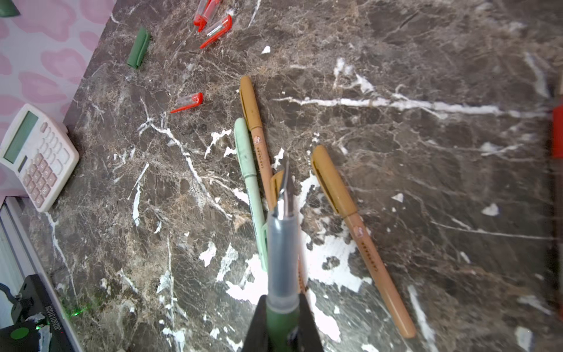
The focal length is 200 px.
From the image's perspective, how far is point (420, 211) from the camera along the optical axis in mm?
143

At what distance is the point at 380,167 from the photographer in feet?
0.515

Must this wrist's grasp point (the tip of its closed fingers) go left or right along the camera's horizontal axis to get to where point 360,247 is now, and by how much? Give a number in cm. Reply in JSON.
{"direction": "right", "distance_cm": 5.9}

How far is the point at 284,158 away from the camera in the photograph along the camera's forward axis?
18.9 centimetres

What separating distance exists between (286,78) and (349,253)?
165 millimetres

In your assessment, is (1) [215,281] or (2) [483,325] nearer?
(2) [483,325]

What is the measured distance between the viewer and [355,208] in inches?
5.91

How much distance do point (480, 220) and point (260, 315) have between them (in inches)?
5.98

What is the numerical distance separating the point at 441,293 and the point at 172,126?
0.307 metres

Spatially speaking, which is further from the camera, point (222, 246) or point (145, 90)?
point (145, 90)

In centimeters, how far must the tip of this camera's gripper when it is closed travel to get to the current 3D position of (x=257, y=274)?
9.6

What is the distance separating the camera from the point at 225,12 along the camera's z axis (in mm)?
251

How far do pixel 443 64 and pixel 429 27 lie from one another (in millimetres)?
33

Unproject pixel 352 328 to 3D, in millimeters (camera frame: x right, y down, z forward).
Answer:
(55, 106, 148)

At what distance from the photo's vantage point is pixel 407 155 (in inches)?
5.95

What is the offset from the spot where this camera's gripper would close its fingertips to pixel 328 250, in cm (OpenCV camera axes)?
(4.0, 0.6, 6.7)

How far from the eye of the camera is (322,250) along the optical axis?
0.537 feet

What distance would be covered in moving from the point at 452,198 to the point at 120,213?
0.363 metres

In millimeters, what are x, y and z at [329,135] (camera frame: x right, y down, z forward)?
(45, -34, 176)

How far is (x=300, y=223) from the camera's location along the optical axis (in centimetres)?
17.4

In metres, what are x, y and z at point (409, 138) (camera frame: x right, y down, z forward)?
(0.101, -0.027, 0.152)

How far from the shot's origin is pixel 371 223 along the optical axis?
0.153 m

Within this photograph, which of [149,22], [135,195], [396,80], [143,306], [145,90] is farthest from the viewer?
[149,22]

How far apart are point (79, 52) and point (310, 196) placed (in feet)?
1.860

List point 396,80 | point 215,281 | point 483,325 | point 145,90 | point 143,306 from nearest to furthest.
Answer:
1. point 483,325
2. point 396,80
3. point 215,281
4. point 143,306
5. point 145,90

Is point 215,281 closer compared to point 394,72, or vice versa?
point 394,72

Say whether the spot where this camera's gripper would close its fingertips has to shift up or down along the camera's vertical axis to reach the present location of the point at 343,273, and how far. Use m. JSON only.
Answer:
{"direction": "down", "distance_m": 0.021}
